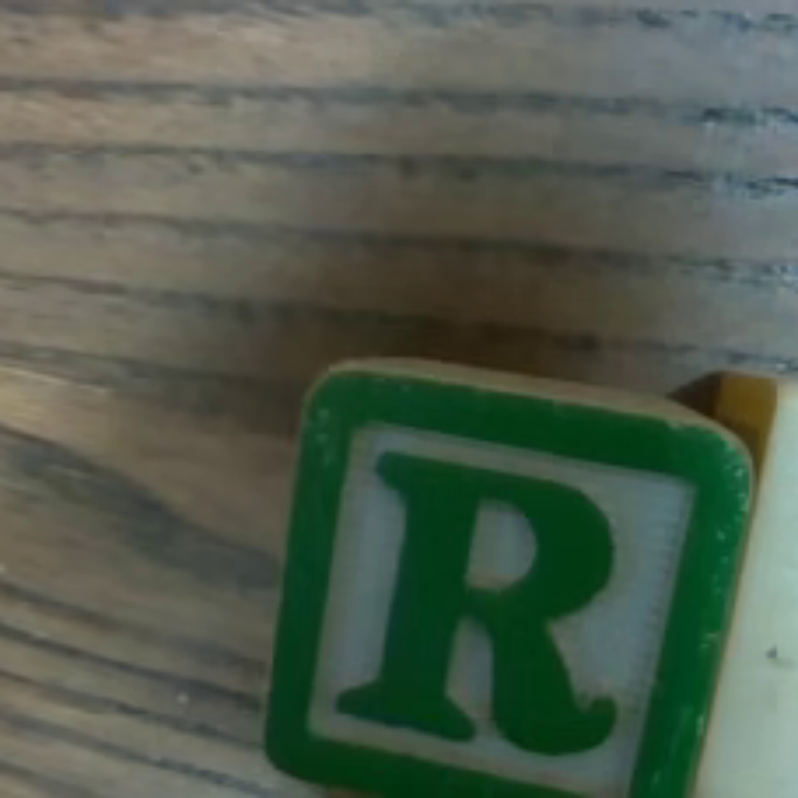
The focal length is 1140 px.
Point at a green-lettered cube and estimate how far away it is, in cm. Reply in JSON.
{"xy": [519, 509], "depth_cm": 7.6}
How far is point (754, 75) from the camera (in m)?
0.096
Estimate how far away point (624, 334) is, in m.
0.101
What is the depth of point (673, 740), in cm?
7.6
